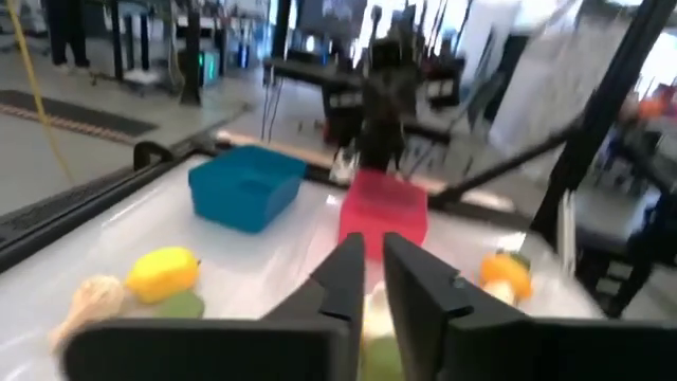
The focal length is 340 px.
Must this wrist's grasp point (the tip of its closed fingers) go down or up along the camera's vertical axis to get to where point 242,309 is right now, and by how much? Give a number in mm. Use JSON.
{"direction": "down", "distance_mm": 105}

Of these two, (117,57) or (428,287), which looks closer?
(428,287)

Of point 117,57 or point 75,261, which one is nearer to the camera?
point 75,261

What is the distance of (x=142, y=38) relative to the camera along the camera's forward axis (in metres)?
3.572

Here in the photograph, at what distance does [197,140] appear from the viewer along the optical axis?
28.36 inches

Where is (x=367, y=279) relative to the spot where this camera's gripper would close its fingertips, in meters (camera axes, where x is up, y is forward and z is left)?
(-0.095, 0.349, -0.025)

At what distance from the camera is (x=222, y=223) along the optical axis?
1.629 ft

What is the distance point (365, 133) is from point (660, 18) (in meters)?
0.488

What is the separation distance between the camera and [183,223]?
18.91 inches

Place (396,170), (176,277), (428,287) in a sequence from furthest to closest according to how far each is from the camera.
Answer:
(396,170) → (176,277) → (428,287)

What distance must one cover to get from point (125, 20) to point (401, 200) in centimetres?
399.7

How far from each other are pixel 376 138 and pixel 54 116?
303.4 centimetres

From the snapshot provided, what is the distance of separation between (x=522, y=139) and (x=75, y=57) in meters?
5.018

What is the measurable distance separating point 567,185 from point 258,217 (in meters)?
0.572

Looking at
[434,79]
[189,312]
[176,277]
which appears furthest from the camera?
[434,79]

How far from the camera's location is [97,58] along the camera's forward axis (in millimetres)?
3937

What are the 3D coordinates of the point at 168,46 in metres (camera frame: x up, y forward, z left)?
(1.543, 3.551, 1.801)

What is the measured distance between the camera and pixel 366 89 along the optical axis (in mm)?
464

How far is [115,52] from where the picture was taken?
3436 millimetres

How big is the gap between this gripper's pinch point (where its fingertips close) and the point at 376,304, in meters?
0.258

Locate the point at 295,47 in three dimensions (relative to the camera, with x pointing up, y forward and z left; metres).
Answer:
(0.515, 1.201, 0.160)

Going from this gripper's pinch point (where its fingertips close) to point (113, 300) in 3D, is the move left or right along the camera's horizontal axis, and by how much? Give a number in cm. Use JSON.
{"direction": "left", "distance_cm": 22.0}

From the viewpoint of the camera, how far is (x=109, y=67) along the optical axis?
12.387 ft

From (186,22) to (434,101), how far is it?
365.9 centimetres

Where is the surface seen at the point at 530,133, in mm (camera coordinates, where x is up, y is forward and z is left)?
(692, 3926, -2178)

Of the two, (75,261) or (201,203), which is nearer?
(75,261)

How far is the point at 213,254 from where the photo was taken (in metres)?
0.436
